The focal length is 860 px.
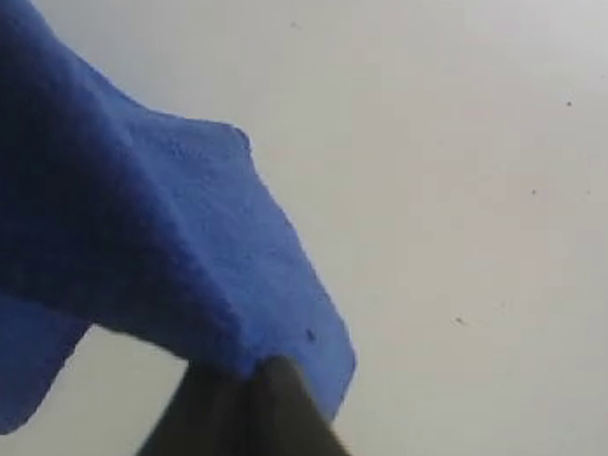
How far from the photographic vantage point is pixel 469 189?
35.4cm

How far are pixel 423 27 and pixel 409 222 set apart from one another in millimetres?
76

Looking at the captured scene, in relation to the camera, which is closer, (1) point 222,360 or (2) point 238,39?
(1) point 222,360

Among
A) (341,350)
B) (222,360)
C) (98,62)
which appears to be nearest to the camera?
(222,360)

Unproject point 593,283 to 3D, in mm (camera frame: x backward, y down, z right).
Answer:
(-393, 24, 126)

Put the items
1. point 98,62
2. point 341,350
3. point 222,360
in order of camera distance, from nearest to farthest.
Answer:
point 222,360
point 98,62
point 341,350

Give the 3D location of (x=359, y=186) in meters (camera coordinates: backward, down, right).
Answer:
(-0.332, -0.016, 0.021)

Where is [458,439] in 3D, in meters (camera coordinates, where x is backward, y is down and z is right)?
(-0.378, 0.090, 0.065)

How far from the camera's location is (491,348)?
1.233 ft

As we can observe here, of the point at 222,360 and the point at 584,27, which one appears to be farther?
the point at 584,27

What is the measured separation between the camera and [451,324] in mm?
364

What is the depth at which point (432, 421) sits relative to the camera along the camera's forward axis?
1.213 feet

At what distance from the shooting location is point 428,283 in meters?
0.35

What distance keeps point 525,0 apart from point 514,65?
25 mm

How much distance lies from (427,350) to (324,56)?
12.9 cm

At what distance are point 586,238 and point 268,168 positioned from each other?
0.509 ft

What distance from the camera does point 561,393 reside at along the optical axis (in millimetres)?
397

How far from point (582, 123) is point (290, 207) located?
0.449 ft

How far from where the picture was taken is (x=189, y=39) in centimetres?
29.0

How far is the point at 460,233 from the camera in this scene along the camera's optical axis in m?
0.36

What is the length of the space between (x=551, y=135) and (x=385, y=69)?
0.09m

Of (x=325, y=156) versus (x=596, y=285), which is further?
(x=596, y=285)

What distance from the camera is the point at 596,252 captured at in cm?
39.0
